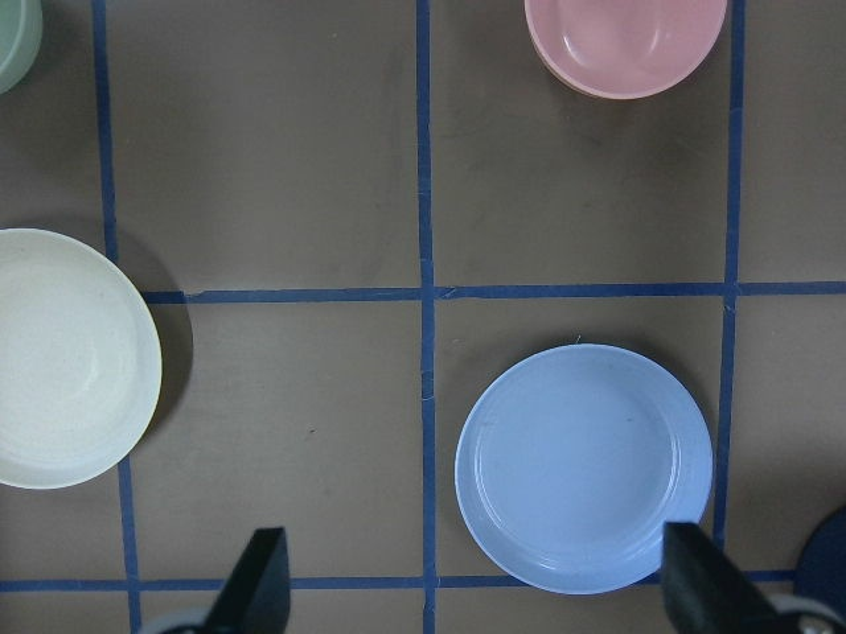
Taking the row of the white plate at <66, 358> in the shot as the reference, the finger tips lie below it.
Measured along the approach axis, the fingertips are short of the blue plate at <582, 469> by 327 millimeters.
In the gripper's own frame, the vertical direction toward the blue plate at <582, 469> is down.
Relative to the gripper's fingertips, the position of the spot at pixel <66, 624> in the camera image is lower.
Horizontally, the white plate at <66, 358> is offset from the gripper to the left.
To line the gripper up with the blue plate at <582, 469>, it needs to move 111 millimeters right.
